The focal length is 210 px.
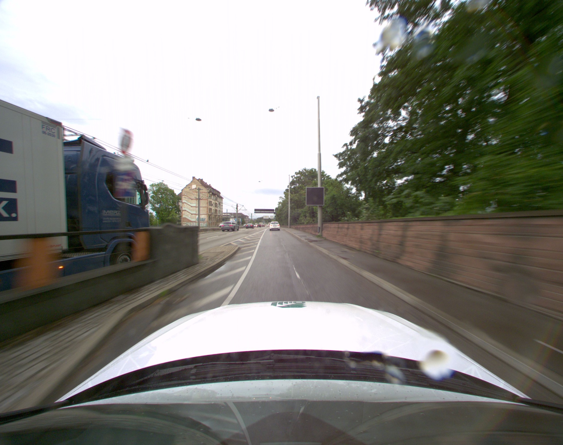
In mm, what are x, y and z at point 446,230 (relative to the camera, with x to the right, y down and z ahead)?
(3762, 220, 4932)

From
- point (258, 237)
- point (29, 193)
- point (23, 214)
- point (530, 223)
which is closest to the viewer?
point (530, 223)

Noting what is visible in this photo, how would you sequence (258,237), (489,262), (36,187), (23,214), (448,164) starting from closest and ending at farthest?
(489,262), (23,214), (36,187), (448,164), (258,237)

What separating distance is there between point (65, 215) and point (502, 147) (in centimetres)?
1025

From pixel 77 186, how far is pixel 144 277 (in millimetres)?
2830

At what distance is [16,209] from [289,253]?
8.10 metres

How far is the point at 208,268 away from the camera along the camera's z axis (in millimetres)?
6647

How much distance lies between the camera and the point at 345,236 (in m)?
11.8

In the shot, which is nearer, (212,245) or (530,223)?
(530,223)

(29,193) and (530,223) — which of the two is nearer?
(530,223)

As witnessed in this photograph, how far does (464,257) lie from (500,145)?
2.98m

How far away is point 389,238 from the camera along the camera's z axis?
23.9 ft

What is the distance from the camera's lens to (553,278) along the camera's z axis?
9.68ft

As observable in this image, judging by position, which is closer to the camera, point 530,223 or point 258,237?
point 530,223

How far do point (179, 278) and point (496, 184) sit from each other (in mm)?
8308

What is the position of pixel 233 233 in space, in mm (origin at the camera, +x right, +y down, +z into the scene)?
(-6176, 1484, 25064)

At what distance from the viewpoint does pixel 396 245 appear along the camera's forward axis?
6824mm

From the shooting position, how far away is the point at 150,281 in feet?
16.3

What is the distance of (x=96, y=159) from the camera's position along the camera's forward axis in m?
5.74

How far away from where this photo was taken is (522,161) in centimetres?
447

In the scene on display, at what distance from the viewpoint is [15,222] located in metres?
3.93

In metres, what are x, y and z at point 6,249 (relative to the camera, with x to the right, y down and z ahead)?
(-5.04, 0.50, 3.81)

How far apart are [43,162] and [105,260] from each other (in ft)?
9.01
